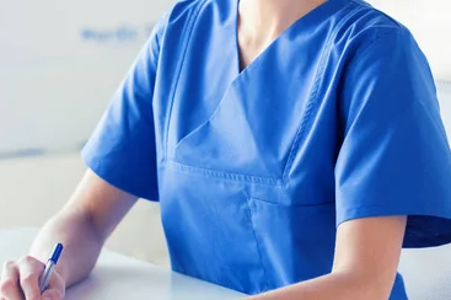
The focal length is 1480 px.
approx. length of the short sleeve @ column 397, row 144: 0.26 meters.
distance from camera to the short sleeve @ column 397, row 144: 1.79 meters.
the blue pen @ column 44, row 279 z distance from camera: 1.85 meters.
